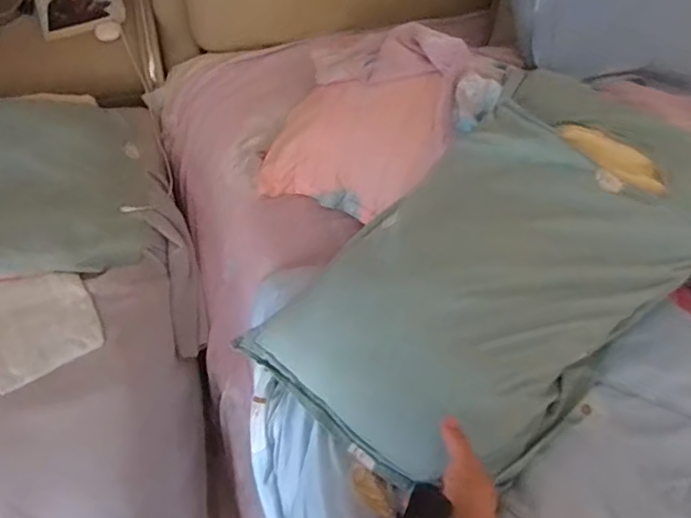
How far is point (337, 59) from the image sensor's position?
1165 millimetres

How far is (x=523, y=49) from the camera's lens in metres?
1.143

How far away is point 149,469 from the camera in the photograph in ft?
3.172

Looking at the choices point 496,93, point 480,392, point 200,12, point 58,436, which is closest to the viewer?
point 480,392

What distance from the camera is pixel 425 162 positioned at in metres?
1.033

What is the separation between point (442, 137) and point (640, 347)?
0.426 m

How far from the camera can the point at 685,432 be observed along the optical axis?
2.597ft

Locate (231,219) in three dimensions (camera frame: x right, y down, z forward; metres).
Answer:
(-0.226, -0.079, 1.132)

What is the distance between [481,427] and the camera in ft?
2.416

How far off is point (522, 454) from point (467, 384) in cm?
9.2

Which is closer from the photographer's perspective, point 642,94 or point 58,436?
point 58,436

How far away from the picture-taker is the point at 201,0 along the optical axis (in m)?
1.252

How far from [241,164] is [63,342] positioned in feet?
1.561

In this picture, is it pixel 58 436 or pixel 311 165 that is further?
pixel 311 165

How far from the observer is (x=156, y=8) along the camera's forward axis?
121.9 cm

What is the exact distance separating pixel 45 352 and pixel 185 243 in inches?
13.01

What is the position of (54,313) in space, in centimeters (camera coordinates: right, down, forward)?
(-51.9, 9.8, 98.5)

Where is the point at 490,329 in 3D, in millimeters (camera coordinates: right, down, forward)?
(174, 84, 769)

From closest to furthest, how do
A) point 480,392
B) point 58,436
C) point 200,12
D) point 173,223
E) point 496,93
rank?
point 480,392 → point 58,436 → point 496,93 → point 173,223 → point 200,12

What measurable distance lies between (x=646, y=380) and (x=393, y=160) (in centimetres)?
49.7

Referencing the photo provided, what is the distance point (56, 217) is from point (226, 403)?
18.41 inches

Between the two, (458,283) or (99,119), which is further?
(99,119)

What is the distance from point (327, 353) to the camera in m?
0.833
